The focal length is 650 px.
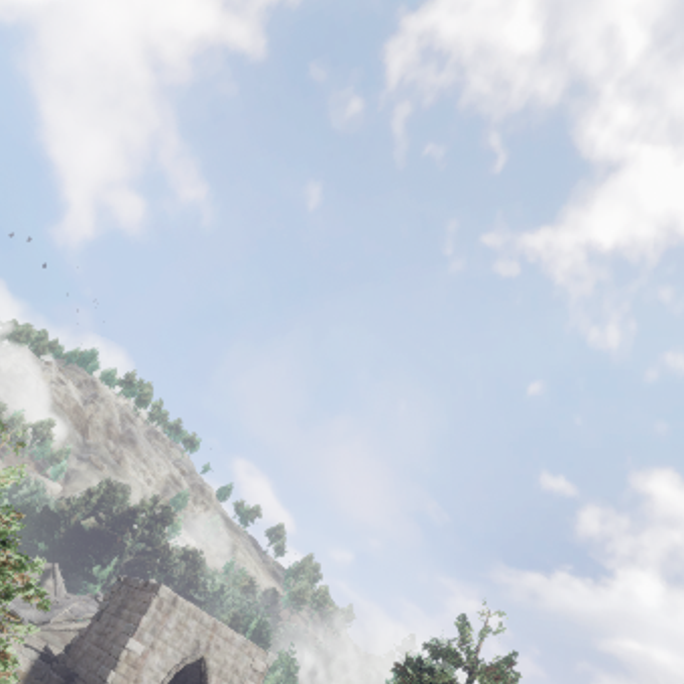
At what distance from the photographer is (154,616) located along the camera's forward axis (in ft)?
73.7

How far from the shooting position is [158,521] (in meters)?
57.8

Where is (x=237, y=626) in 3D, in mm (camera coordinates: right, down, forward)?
(-10882, 29036, 62067)

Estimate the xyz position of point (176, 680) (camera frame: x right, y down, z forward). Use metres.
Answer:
(-7.72, 15.74, 27.80)

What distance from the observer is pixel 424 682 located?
1639cm

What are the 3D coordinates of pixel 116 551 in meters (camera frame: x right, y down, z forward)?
(-20.87, 19.47, 55.47)

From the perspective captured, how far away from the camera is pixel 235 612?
62993 millimetres

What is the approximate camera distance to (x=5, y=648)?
10893 millimetres

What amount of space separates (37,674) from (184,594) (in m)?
53.7

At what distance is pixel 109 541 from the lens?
184 ft

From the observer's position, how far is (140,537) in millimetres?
56813

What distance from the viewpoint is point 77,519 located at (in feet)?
186

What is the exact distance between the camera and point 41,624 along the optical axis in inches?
1158
